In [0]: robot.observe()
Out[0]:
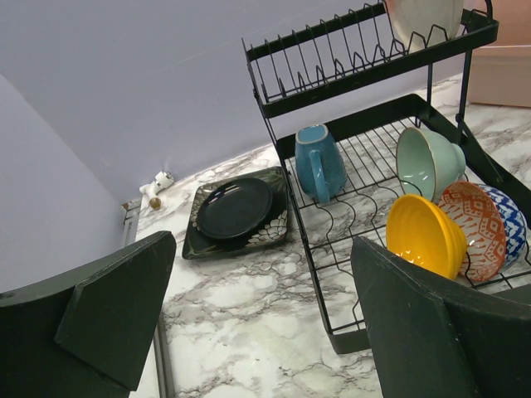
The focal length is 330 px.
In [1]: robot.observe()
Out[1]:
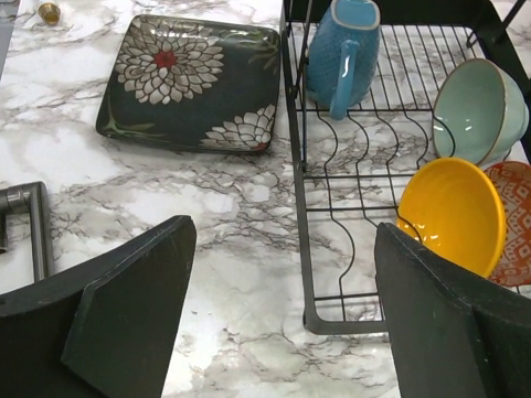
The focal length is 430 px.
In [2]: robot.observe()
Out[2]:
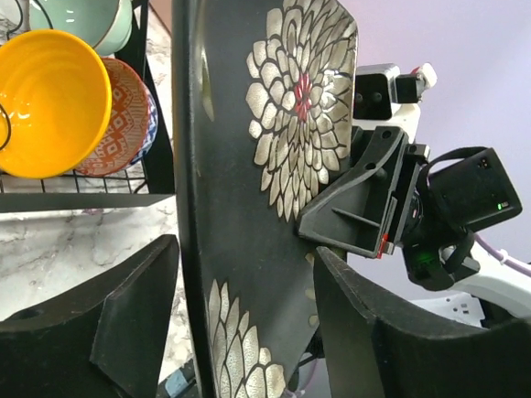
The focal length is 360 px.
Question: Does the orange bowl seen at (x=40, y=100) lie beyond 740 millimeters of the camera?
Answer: nope

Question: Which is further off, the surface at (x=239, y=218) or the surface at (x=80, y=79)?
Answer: the surface at (x=80, y=79)

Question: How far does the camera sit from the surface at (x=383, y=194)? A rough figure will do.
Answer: 266 millimeters

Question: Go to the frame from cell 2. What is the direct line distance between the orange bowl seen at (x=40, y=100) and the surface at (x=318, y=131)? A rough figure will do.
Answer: 255 millimeters

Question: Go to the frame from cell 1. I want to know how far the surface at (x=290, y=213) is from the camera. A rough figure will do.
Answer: 463 millimeters

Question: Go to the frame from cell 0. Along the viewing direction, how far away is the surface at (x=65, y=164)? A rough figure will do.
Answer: 653 millimeters

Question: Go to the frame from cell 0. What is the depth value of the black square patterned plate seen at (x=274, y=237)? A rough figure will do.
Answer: 537 millimeters

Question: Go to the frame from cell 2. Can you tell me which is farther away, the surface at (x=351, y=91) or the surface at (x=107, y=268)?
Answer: the surface at (x=107, y=268)

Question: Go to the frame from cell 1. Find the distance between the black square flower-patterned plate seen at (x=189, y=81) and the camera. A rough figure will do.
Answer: 524 millimeters

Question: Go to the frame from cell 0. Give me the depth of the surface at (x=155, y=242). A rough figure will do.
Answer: 137 millimeters

